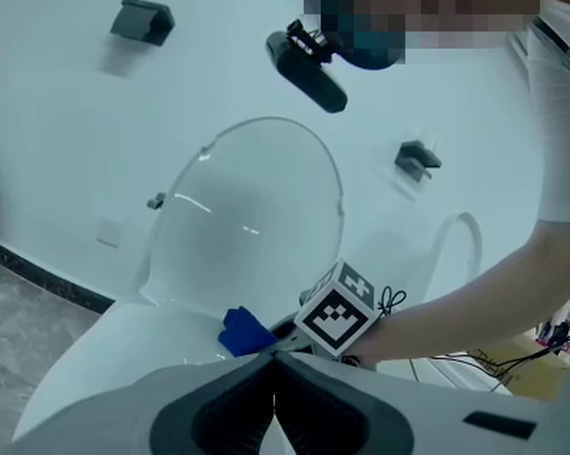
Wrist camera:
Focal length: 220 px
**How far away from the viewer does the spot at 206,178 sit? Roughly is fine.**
Looks like 38 centimeters.

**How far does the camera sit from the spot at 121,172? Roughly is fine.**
Depth: 60 centimeters.

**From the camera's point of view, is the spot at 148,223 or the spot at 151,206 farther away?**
The spot at 148,223 lies farther out.

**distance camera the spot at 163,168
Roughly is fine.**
Approximately 64 centimeters.

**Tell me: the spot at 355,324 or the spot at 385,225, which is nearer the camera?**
The spot at 355,324 is nearer the lens.

